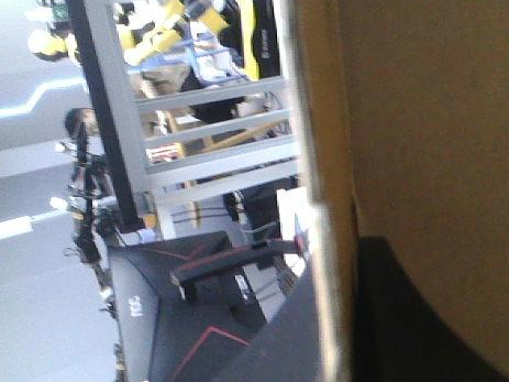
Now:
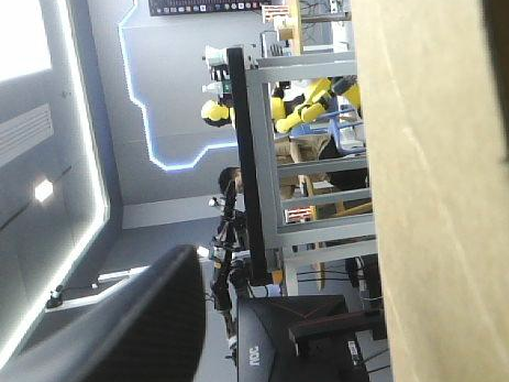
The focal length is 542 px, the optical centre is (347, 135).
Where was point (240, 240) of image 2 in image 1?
[100, 186]
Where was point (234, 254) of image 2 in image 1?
[96, 202]
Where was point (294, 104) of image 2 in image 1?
[143, 31]
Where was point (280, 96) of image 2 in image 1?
[126, 23]
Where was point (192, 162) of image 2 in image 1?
[27, 105]
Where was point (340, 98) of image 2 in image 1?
[194, 25]
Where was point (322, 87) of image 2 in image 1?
[174, 11]
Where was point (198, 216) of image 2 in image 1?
[44, 165]
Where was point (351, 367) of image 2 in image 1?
[242, 301]
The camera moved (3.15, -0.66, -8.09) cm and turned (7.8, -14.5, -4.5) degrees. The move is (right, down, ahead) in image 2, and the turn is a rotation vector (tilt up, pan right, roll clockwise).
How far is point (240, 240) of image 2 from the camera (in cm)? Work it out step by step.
Same point in image 1: (100, 186)
Lens distortion: small
With the camera's turn undone = (100, 186) rotated by (-7.8, 14.5, 4.5) degrees = (243, 242)
Disparity in x = 243 - 240 = 3 px, too small to triangulate
Depth by eye ≈ 218.1 cm
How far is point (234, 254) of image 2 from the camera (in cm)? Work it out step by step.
Same point in image 1: (96, 202)
Lens distortion: small
With the camera's turn undone = (96, 202) rotated by (-7.8, 14.5, 4.5) degrees = (237, 257)
Disparity in x = 237 - 234 = 3 px, too small to triangulate
Depth by eye ≈ 210.4 cm
